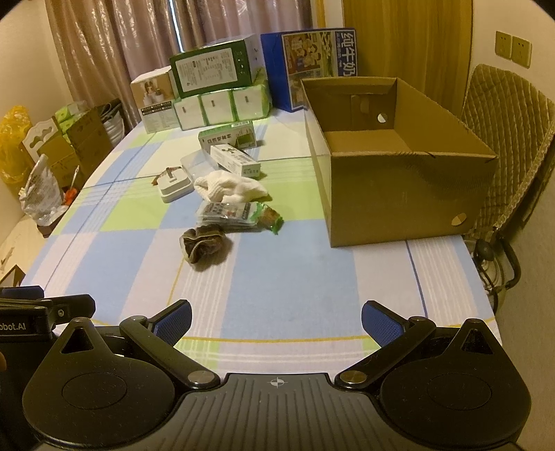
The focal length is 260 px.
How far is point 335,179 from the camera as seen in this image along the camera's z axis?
0.251 m

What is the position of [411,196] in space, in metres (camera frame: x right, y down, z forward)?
(0.151, -0.048, 0.262)

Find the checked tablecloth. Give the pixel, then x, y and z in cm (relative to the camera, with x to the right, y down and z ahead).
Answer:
(295,288), at (2.2, 5.5, 29.4)

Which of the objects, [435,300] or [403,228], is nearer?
[435,300]

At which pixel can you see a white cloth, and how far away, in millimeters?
(229, 187), 379 millimeters

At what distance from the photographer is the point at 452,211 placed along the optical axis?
27.7cm

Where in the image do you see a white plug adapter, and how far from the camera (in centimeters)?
[174,186], 43.8 centimeters

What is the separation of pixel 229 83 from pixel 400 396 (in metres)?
0.699

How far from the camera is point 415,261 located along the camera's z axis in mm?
293

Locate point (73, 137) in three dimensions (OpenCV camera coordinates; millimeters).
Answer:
(-1058, -536, 968)

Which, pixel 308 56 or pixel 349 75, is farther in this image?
pixel 349 75

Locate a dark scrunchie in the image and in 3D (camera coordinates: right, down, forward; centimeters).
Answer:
(205, 245), at (-9.2, 0.7, 33.0)

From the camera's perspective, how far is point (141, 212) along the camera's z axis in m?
0.439

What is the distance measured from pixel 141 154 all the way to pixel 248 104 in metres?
0.318

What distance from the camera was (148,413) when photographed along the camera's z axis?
0.041 meters

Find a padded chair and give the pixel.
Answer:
(510,138)

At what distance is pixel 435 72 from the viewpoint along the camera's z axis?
0.671 meters

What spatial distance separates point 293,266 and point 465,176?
238 mm

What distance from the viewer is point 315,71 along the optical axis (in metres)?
0.602

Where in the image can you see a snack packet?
(230, 213)

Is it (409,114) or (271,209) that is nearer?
(271,209)

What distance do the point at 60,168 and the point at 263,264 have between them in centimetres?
139.5

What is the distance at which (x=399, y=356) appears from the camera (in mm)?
64
